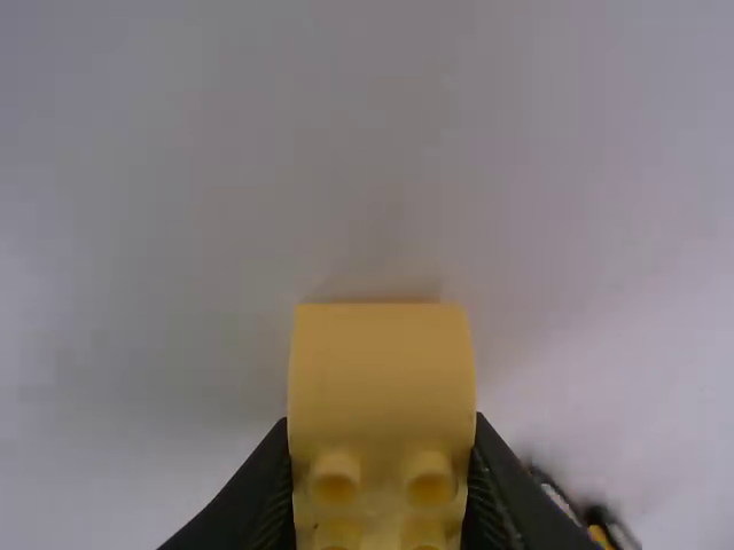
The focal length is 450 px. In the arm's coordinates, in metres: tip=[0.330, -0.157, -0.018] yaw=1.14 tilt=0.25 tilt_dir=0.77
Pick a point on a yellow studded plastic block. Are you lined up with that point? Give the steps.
Yellow studded plastic block: pixel (381, 371)
Going straight down, the gripper lands at: (379, 441)
Offset right in the picture ≈ -0.001 m
Offset up in the picture ≈ 0.026 m
Picture right, in the arm's axes = (cos(yaw), sin(yaw)) = (cos(1.14), sin(1.14)) = (0.418, 0.909)
Picture up, in the arm's axes = (-sin(yaw), cos(yaw)) = (-0.909, 0.418)
Move = offset right * picture right + offset up * picture up = -0.001 * (0.418, 0.909) + 0.026 * (-0.909, 0.418) = (-0.024, 0.010) m
Goal = tip + move = (0.330, -0.157) + (-0.024, 0.010) = (0.306, -0.147) m
Length of the move = sqrt((-0.024)^2 + 0.010^2) = 0.026 m
Lined up (within 0.02 m)? 0.026 >= 0.02, so no
